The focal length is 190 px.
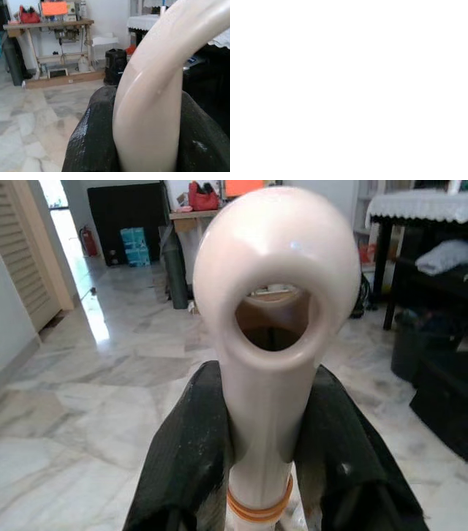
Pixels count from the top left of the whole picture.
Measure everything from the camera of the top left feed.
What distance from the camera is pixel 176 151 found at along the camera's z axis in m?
0.061

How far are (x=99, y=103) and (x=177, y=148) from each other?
0.031 metres

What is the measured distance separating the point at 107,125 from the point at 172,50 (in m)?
0.032

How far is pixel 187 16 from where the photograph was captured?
62 millimetres

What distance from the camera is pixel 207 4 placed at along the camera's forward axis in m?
0.060

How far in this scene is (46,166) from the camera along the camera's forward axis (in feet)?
3.544

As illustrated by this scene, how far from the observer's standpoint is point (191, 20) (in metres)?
0.060

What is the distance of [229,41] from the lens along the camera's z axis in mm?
933

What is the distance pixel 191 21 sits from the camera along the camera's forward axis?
0.060 m

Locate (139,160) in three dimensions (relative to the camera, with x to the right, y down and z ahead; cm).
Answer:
(0.8, 2.3, 5.8)

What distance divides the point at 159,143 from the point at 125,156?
1.1 cm

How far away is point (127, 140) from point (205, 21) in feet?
0.144

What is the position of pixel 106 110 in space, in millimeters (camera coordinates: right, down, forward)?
(-3, 9, 66)

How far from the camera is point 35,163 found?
1.101 meters
